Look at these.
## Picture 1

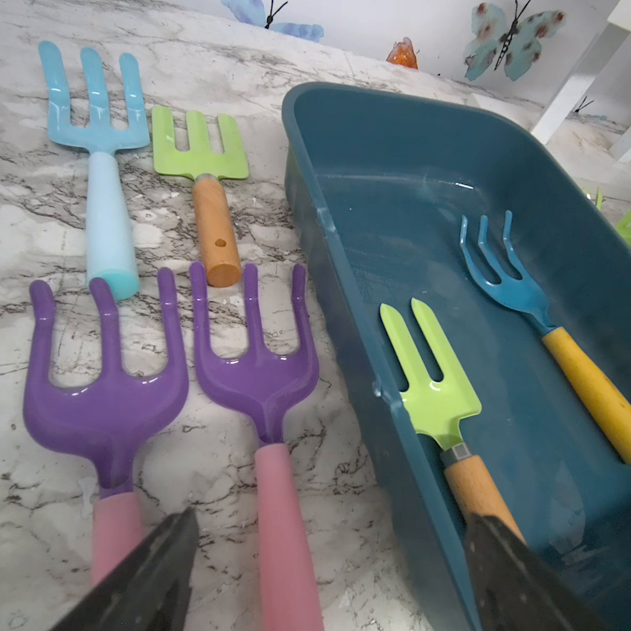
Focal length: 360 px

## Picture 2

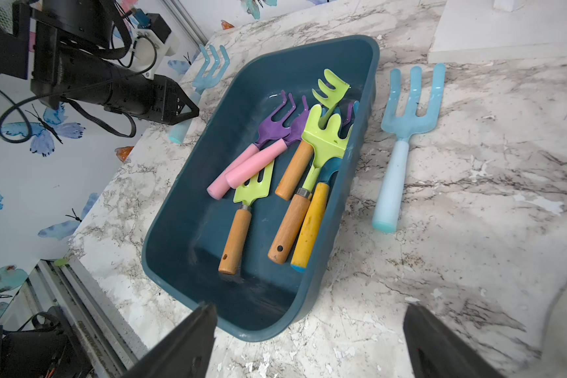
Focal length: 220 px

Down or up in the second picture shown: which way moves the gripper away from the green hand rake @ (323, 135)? down
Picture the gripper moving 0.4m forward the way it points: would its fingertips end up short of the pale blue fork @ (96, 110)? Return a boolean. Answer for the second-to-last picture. false
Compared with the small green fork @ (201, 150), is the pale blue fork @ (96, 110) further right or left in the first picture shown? left
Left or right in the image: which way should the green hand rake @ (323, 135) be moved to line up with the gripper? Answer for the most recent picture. left
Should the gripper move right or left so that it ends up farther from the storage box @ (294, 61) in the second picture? right
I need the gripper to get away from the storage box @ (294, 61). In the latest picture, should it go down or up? down
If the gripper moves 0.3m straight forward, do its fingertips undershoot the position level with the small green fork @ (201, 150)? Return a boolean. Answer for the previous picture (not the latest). false
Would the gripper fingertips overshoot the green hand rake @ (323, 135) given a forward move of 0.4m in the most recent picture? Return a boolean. true
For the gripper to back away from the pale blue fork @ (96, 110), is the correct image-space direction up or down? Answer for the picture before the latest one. down
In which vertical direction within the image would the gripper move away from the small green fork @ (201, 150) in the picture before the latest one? down
